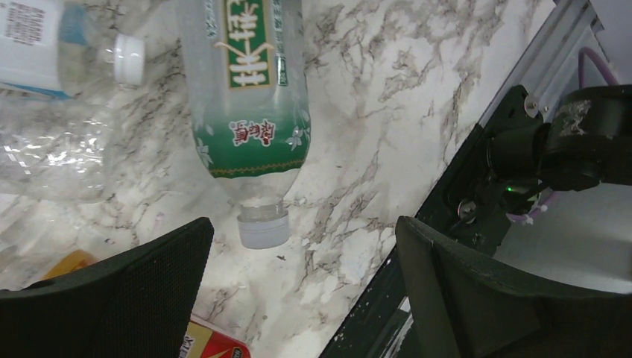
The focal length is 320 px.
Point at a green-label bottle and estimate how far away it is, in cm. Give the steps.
Location: (240, 33)
Edges: (193, 126), (309, 117)
Apparent span = √((309 − 193)² + (126 − 117)²) = 116 px
Actual span ≈ 5.8 cm
Depth = focal length × actual span / apparent span = 320 × 5.8 / 116 = 16.0 cm
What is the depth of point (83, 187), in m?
0.228
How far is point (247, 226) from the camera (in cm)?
18.0
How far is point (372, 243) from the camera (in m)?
0.331
